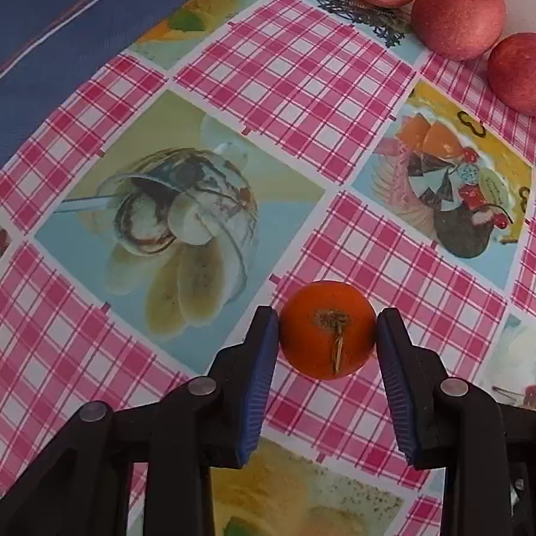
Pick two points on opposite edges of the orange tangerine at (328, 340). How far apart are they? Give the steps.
True span ≈ 3.6 cm
Opposite edges: (328, 280), (328, 381)
Span in pixels = 381 − 280 = 101 px
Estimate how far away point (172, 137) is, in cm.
18.7
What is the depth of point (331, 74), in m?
0.227
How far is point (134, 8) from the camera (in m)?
0.215
